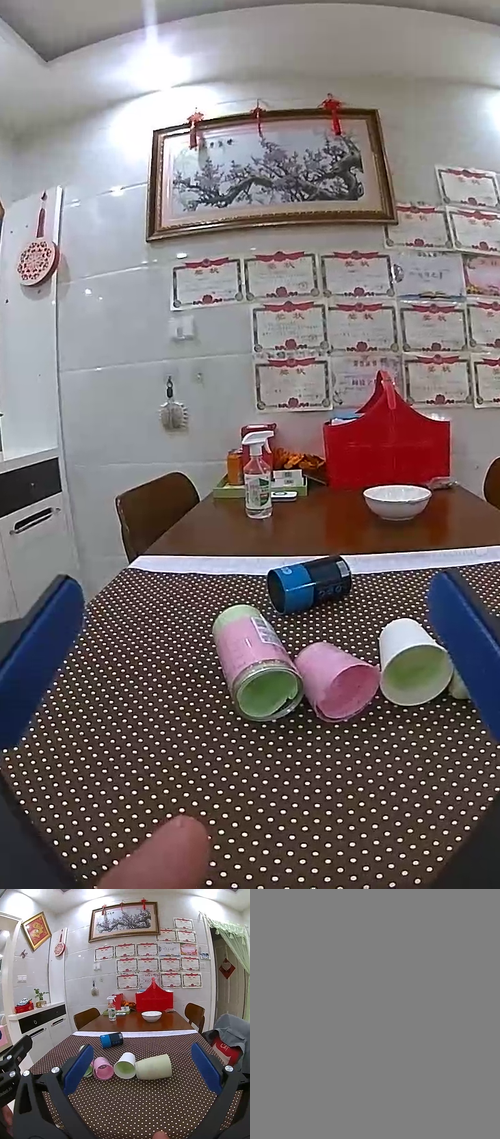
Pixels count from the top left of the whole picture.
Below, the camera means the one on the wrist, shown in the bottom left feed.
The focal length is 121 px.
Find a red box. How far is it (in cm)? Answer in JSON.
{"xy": [154, 1001], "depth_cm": 132.1}
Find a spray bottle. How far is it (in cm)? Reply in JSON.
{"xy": [111, 1011], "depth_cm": 103.2}
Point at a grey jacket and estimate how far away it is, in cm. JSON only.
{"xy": [239, 1033], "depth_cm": 54.7}
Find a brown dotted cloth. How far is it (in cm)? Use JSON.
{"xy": [142, 1104], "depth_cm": 24.6}
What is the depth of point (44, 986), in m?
1.406
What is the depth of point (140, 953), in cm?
140.6
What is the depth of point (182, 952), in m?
1.375
